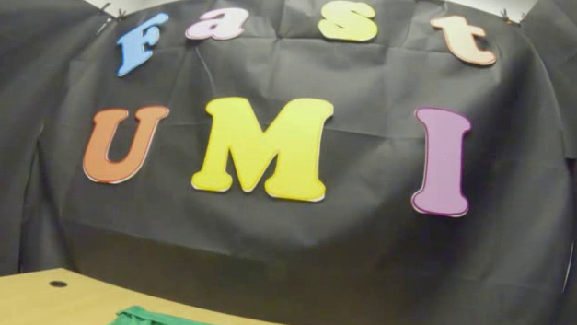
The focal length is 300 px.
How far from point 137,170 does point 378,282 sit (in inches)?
30.31

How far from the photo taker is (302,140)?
2.576 feet

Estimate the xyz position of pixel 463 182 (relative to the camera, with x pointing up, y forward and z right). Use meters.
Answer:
(-0.029, 0.663, 0.449)

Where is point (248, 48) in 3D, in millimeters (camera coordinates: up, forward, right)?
(458, 945, -125)

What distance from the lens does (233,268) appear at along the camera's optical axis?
0.693 meters

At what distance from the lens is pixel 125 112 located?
900mm

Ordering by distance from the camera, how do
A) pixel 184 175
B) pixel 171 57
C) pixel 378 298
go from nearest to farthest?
pixel 378 298
pixel 184 175
pixel 171 57

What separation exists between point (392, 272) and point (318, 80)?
63.6cm

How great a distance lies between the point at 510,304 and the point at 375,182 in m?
0.534

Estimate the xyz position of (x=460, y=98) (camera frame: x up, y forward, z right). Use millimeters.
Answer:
(248, 751, 503)

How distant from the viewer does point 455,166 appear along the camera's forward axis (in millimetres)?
676

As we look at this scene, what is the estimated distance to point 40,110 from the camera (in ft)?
2.716

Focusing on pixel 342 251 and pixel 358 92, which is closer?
pixel 342 251

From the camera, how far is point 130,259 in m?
0.722

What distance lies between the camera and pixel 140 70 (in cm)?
97.4

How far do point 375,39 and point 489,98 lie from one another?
42.2 cm

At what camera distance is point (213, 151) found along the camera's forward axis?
814 mm

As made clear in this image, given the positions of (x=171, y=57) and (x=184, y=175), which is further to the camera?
(x=171, y=57)

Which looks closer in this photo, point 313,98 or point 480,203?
point 480,203

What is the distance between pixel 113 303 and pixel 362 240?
2.177 feet

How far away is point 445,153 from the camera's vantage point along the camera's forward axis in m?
0.690

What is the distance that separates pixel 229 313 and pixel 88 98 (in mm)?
1022

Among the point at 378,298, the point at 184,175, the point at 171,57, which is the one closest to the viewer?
the point at 378,298
